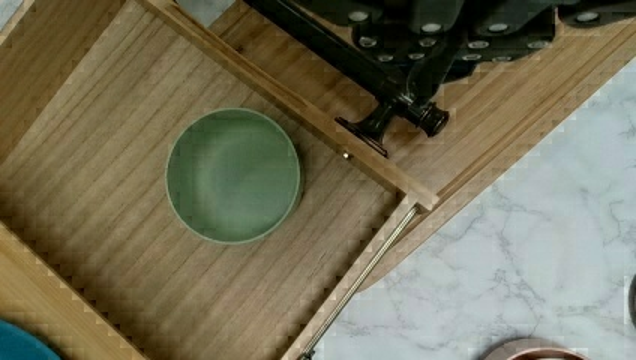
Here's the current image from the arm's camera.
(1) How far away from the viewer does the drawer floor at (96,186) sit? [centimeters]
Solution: 44.2cm.
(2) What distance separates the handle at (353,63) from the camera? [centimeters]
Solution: 36.7cm.
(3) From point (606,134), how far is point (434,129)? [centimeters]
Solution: 18.7cm.
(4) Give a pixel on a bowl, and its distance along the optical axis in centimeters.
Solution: (231,176), 41.9cm
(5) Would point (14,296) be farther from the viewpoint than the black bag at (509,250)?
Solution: I can't find the black bag in this picture.
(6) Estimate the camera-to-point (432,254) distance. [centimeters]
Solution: 43.5cm.
